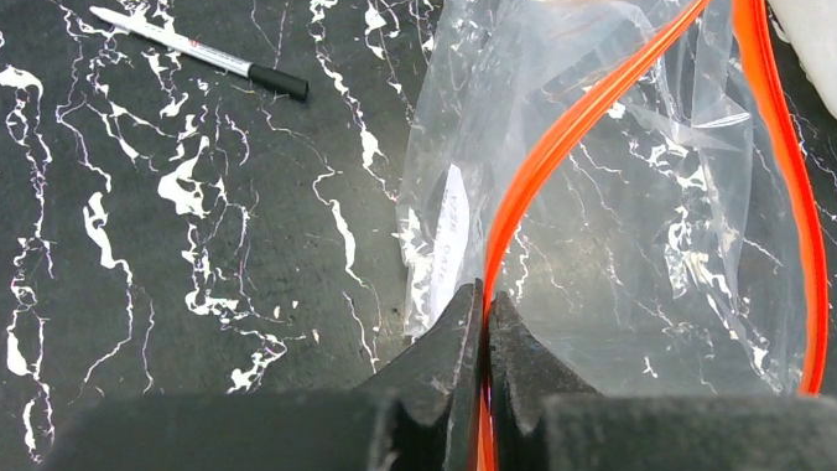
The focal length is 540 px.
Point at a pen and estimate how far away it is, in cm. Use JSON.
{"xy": [199, 52], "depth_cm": 37.3}
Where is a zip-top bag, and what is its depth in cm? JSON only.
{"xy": [619, 242], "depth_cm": 38.1}
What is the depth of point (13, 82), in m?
0.35
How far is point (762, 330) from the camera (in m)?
0.38
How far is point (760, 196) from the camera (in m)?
0.41
